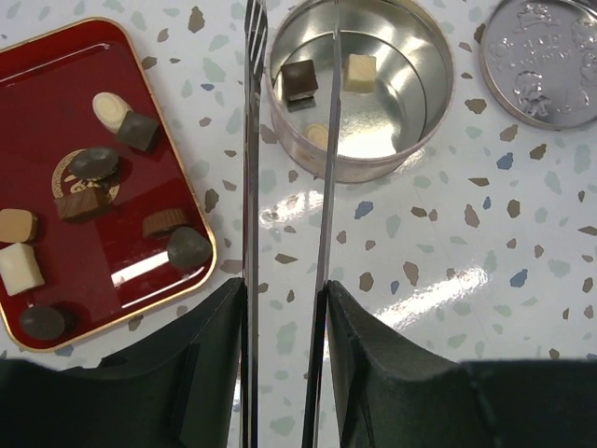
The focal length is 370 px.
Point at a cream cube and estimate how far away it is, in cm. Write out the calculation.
Location: (360, 73)
Edge pixels: (358, 92), (361, 55)
Span in pixels = sqrt((361 - 358)^2 + (92 - 55)^2) = 37 px
True span ≈ 2.9 cm
Distance from the camera = focal length * true span / span in pixels = 370 * 2.9 / 37 = 29.0 cm
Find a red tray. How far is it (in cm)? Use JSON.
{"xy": [56, 84], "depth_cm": 30.8}
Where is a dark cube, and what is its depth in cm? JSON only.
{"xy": [300, 80], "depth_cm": 29.2}
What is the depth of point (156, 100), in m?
0.290
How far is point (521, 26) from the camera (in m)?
0.330
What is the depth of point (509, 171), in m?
0.318
